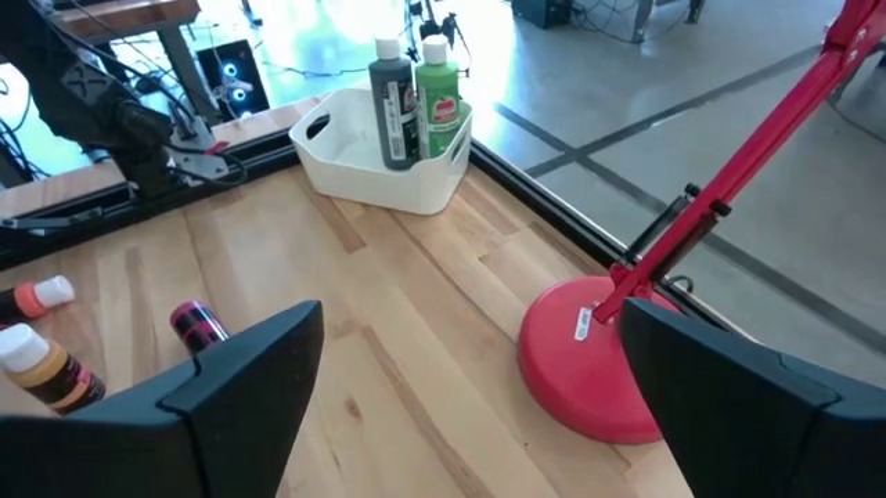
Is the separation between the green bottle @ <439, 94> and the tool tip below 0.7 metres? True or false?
true
